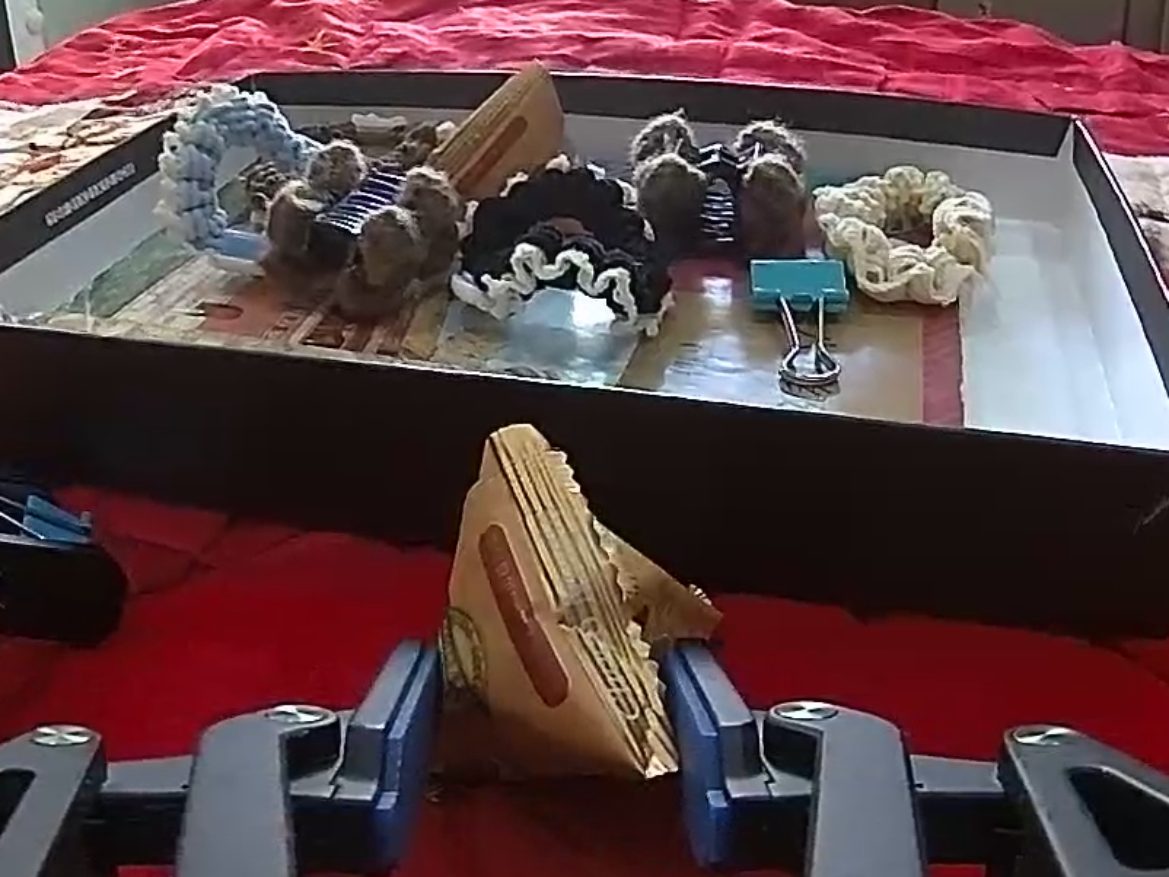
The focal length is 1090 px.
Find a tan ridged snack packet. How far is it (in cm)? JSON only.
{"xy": [556, 612], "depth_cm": 13.3}
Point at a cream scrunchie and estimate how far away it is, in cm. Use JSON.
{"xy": [863, 217], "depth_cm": 30.9}
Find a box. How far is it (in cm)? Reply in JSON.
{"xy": [1082, 487], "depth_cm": 17.1}
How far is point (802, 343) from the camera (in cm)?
27.6
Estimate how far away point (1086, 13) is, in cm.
126.4
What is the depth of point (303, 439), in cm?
21.7
